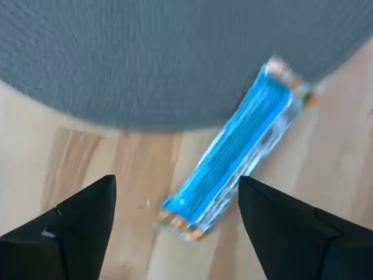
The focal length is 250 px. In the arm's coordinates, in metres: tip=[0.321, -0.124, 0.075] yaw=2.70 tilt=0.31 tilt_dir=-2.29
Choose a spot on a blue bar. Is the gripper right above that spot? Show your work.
Blue bar: at (234, 151)
Where the gripper would land: (160, 163)
Gap right in the image ≈ 0.049 m
Gap up in the image ≈ 0.009 m
Image right, in the arm's axes = (cos(yaw), sin(yaw)) = (cos(2.70), sin(2.70)) = (-0.904, 0.427)
Image up, in the arm's axes = (-sin(yaw), cos(yaw)) = (-0.427, -0.904)
Move = gap right × image right + gap up × image up = 0.049 × (-0.904, 0.427) + 0.009 × (-0.427, -0.904) = (-0.048, 0.013) m
Goal = tip + move = (0.321, -0.124) + (-0.048, 0.013) = (0.273, -0.111) m
Distance to move = √((-0.048)² + 0.013²) = 0.050 m
Lined up (within 0.02 m)? 0.050 ≥ 0.02, so no
